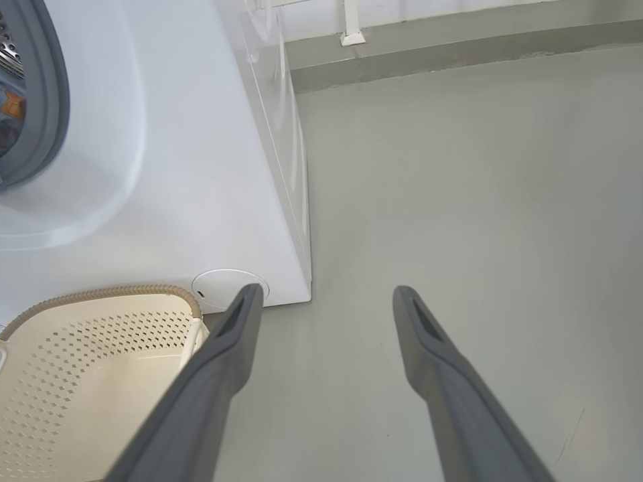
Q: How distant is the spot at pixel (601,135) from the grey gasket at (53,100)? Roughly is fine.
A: approximately 882 millimeters
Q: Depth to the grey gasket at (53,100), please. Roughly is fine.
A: approximately 259 millimeters
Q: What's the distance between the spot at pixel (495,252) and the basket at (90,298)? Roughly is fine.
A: approximately 582 millimeters
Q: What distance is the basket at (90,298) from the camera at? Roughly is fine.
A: approximately 413 millimeters
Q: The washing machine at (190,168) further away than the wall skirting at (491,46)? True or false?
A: false
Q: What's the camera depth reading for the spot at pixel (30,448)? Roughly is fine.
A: approximately 389 millimeters
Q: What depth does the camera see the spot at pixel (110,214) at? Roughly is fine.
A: approximately 338 millimeters
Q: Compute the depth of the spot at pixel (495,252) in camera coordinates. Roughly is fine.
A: approximately 511 millimeters
